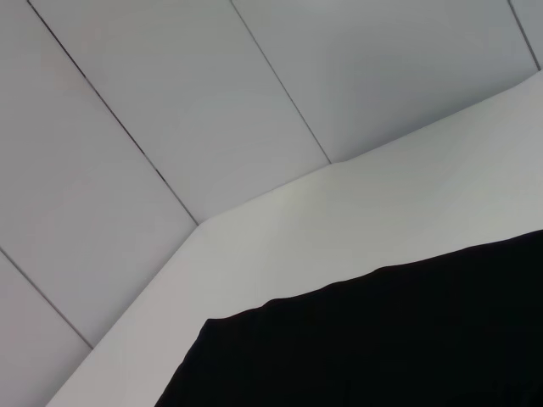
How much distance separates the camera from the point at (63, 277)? Depth: 954 mm.
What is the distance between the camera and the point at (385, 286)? About 551 mm.
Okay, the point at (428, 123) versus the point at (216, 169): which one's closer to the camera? The closer one is the point at (428, 123).
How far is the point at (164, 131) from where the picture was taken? Around 1093 mm.
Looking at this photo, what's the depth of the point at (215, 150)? Around 1079 mm.
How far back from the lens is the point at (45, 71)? Looks like 1011 mm.
